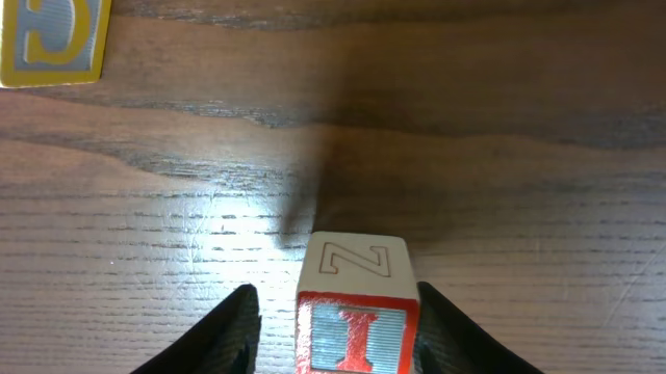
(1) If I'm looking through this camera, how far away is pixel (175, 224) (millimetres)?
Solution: 111 millimetres.
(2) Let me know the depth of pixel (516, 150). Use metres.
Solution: 0.095 metres.
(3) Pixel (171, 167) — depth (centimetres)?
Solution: 10.4 centimetres.
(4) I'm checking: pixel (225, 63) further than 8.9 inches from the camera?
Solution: No.
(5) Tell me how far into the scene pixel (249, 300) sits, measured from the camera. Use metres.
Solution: 0.086 metres.
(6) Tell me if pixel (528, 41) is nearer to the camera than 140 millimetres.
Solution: Yes.
